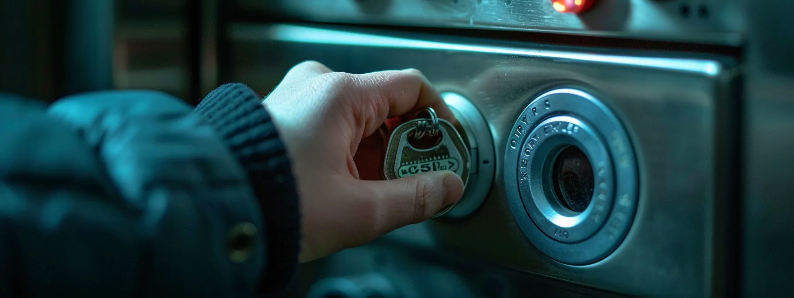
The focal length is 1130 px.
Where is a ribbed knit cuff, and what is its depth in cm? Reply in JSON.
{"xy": [262, 172], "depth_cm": 55.5}
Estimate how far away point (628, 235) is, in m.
0.562
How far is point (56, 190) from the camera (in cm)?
51.4
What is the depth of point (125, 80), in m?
0.809
